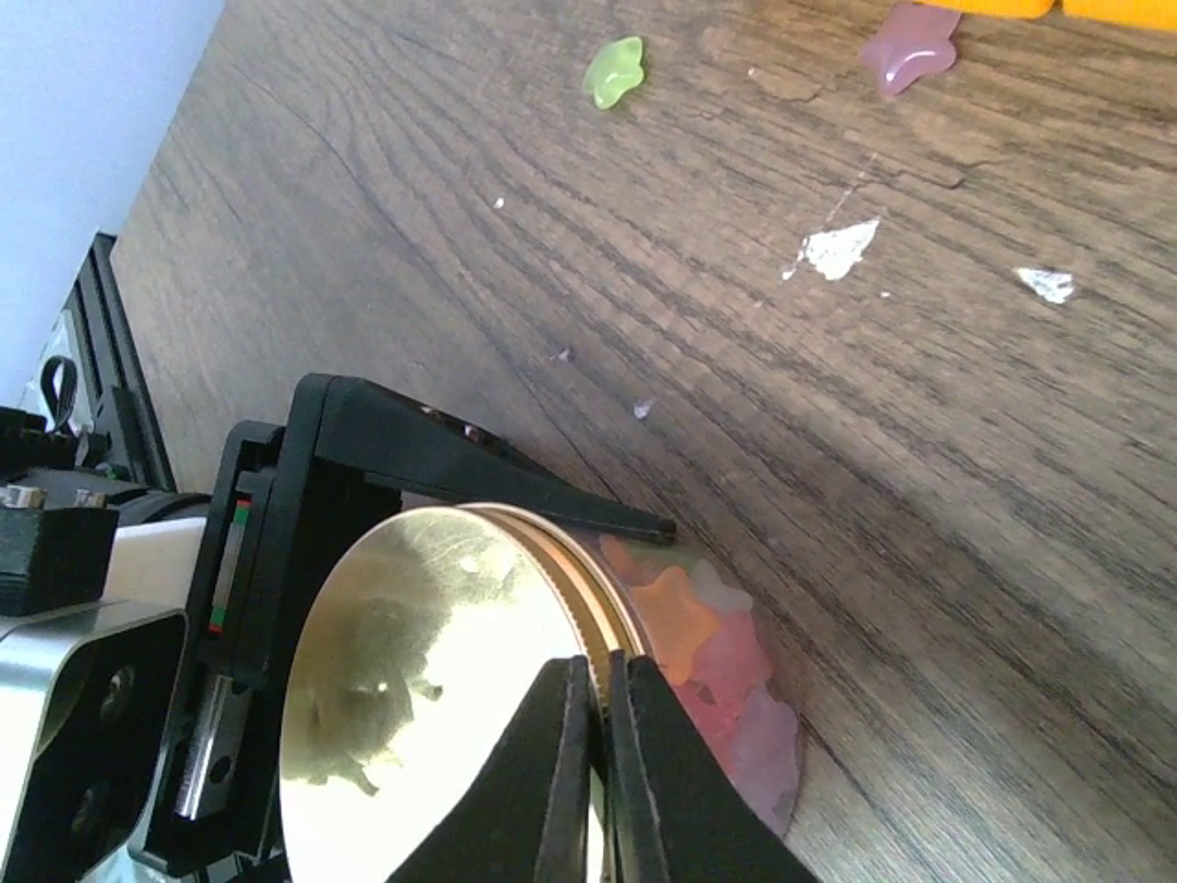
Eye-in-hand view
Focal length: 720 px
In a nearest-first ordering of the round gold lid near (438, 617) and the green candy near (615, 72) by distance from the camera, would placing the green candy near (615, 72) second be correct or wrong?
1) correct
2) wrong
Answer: 1) correct
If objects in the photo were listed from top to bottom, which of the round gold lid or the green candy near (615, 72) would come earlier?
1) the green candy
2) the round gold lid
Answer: 1) the green candy
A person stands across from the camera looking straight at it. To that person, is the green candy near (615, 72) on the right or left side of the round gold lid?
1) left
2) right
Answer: 1) left
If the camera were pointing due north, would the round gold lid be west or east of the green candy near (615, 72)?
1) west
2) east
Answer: 1) west
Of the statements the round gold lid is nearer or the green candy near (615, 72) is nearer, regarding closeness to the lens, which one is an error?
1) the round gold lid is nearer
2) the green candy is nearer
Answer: 2) the green candy is nearer
